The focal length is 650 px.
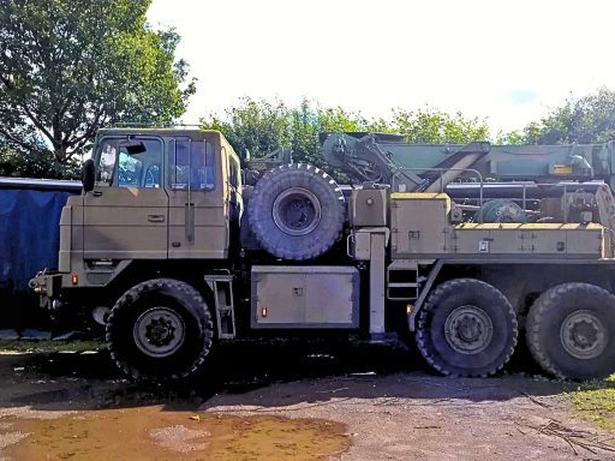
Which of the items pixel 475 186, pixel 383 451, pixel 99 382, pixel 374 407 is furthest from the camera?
pixel 475 186

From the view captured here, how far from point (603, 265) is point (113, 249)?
6.60m

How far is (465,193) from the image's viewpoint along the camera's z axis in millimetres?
10299

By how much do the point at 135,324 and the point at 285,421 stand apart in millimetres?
2787

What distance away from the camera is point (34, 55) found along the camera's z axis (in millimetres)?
17544

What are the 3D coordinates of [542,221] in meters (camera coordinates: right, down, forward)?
(3.39, -0.13, 9.32)

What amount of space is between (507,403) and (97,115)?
577 inches

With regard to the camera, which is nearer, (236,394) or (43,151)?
(236,394)

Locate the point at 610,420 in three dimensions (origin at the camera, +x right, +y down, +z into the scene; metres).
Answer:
(3.09, 1.94, 6.55)

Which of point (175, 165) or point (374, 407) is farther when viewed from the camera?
point (175, 165)

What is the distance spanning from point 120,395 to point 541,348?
17.6ft

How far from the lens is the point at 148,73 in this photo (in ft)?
60.1

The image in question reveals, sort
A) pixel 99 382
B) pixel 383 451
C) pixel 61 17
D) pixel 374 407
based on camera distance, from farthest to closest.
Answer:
pixel 61 17 > pixel 99 382 > pixel 374 407 > pixel 383 451

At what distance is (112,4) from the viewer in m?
17.8

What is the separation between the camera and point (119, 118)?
18.3m

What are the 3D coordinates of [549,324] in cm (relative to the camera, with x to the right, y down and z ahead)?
(320, 125, 853)

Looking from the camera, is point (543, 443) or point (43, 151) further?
point (43, 151)

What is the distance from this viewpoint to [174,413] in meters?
7.03

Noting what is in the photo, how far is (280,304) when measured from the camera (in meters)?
8.71

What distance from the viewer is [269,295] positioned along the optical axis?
8713 mm

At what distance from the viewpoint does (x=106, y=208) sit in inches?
336

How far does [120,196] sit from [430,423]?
4823 mm

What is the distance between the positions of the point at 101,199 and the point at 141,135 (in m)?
1.00
